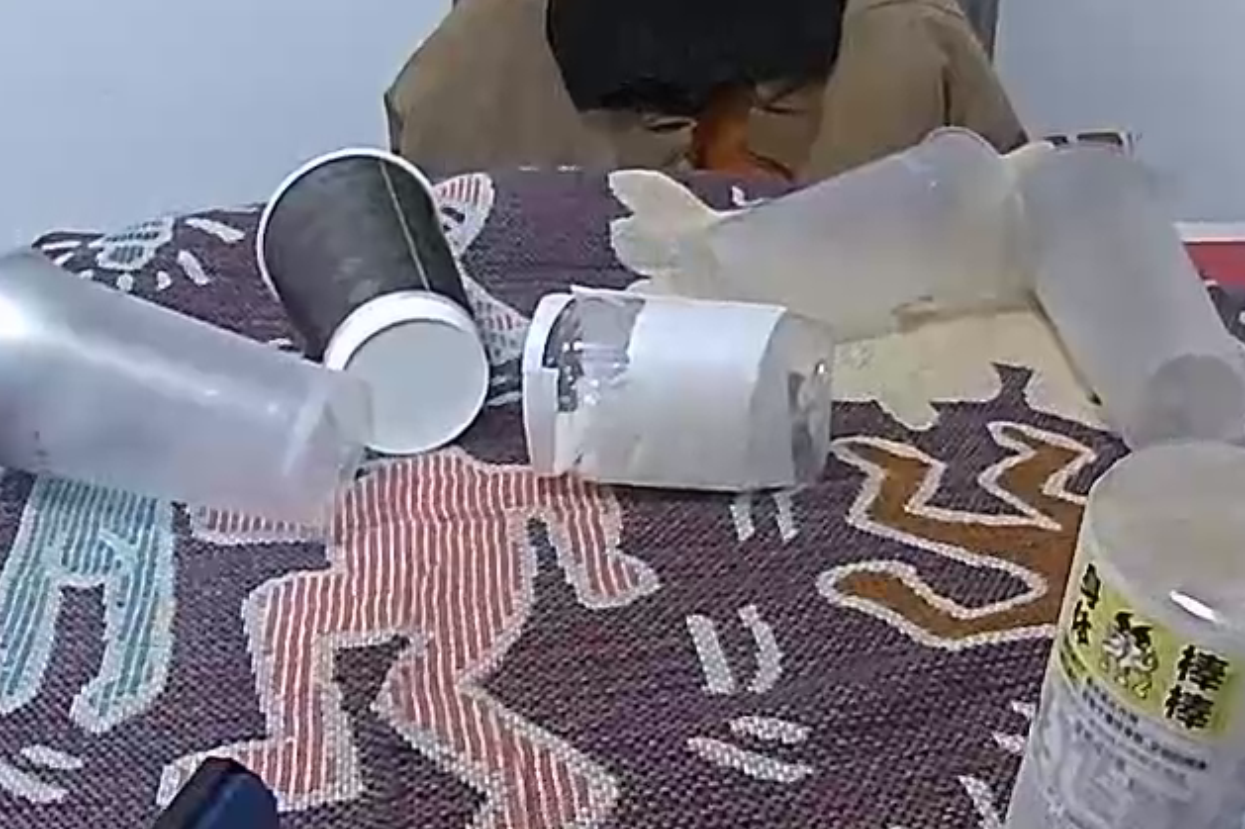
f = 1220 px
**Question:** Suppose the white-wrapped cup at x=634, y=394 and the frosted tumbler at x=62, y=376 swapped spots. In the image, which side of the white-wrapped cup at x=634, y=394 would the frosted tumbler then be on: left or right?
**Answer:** Right.

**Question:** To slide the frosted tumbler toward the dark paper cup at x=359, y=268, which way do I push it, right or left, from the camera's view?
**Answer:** Right.

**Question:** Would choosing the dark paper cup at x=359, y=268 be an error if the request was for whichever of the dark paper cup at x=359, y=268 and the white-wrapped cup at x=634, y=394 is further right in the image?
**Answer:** Yes.

